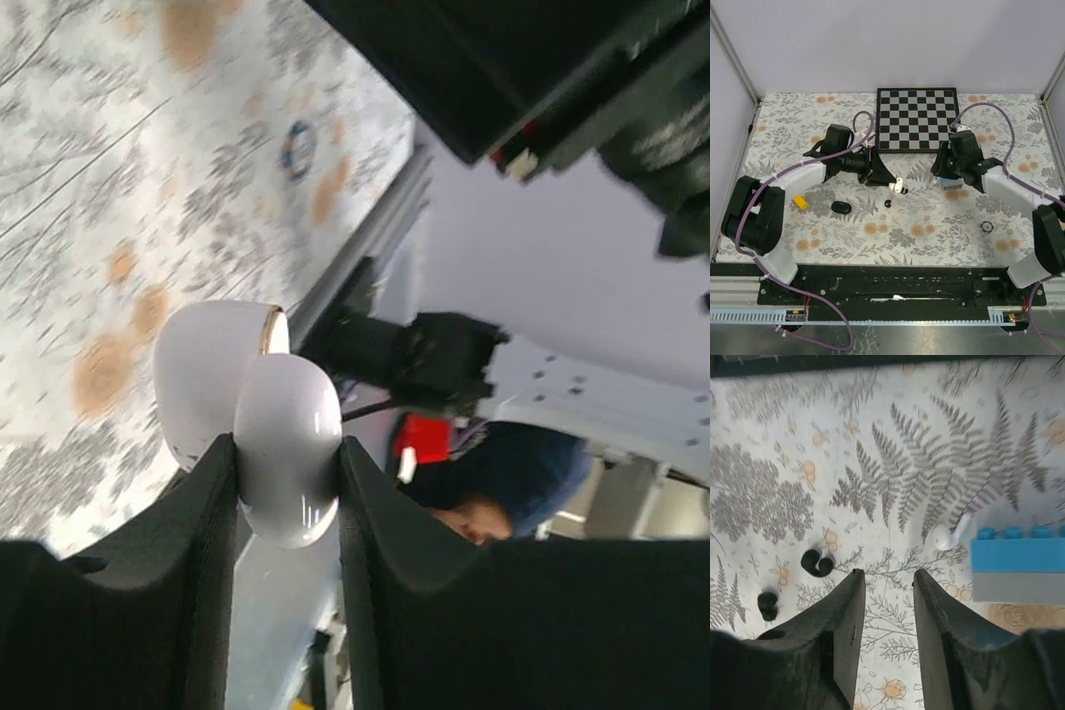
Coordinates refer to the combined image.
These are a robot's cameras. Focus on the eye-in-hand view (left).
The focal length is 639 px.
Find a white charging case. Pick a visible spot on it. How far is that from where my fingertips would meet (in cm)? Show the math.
Where the fingertips would meet: at (292, 442), depth ≈ 14.9 cm
White charging case: at (290, 422), depth ≈ 12.7 cm
Forward = object depth - fingertip depth = 12.7 - 14.9 = -2.2 cm
Right of the fingertips ≈ 0.0 cm
Down from the fingertips ≈ -0.7 cm
Total distance = √(forward² + right² + down²) = √((-2.2)² + 0.0² + (-0.7)²) = 2.3 cm
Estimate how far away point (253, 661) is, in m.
0.65
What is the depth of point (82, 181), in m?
0.26
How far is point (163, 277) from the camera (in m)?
0.33
